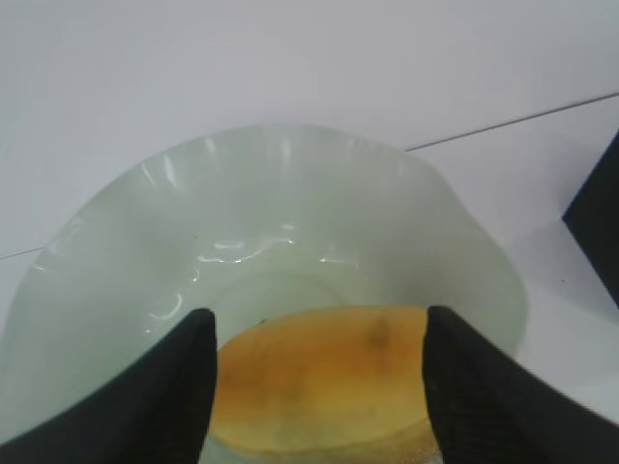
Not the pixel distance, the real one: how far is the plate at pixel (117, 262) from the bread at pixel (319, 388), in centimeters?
12.1 cm
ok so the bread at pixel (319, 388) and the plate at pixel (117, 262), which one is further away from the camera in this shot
the plate
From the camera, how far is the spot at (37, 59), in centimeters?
38.6 cm
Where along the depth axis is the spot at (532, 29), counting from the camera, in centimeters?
34.1 cm
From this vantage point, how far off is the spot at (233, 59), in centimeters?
35.9 cm
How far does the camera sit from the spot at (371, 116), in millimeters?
316 mm
